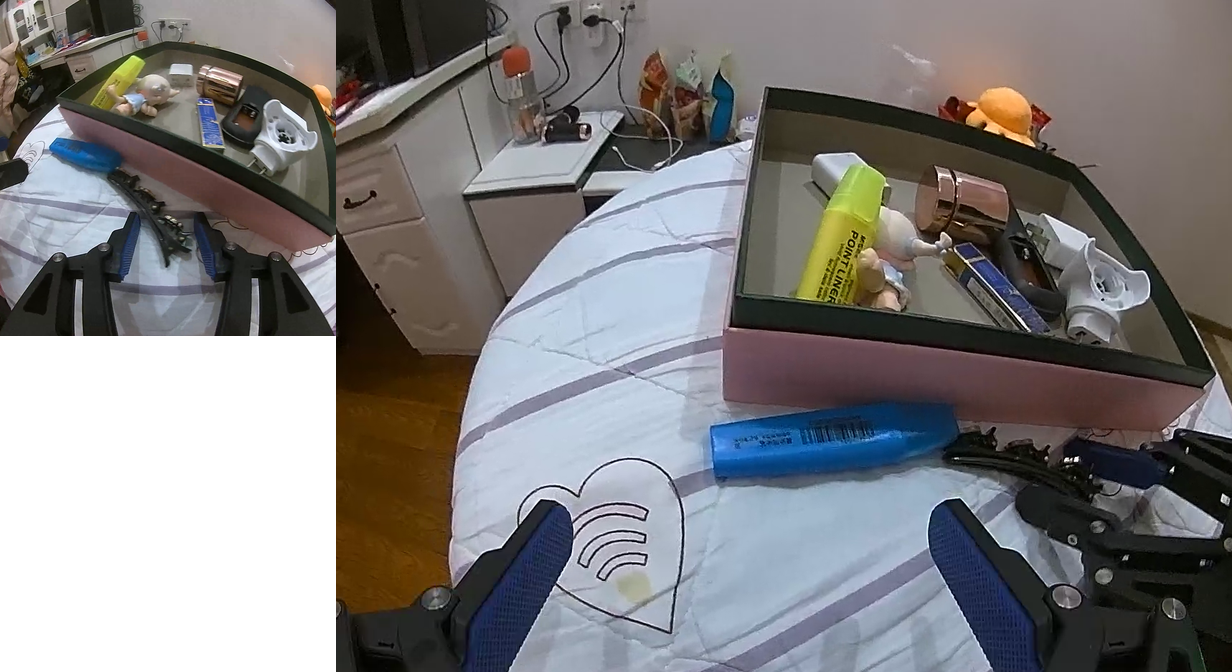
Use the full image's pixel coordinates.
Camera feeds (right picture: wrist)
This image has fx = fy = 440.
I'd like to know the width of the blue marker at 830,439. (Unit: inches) 1.0 inches
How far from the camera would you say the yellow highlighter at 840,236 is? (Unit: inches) 7.0 inches
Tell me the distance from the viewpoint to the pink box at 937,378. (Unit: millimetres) 162 millimetres
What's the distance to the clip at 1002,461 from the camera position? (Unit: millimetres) 170 millimetres
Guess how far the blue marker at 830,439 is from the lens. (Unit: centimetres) 16.4 centimetres
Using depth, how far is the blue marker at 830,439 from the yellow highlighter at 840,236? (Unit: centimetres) 8.6 centimetres
